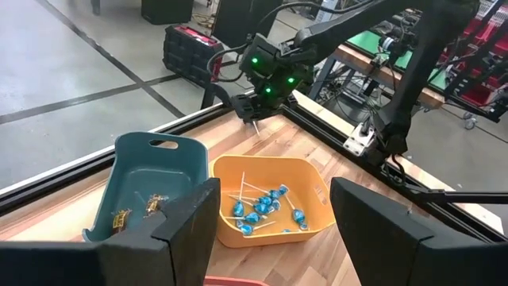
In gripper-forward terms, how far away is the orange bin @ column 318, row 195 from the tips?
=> About 31.6 cm
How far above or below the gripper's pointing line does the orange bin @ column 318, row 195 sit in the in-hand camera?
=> 19.1 cm down
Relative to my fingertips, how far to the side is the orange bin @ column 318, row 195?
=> 10.4 cm to the right
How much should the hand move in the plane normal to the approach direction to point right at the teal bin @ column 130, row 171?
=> 22.9 cm to the left; 14.0 cm down
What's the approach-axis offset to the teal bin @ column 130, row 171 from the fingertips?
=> About 30.6 cm
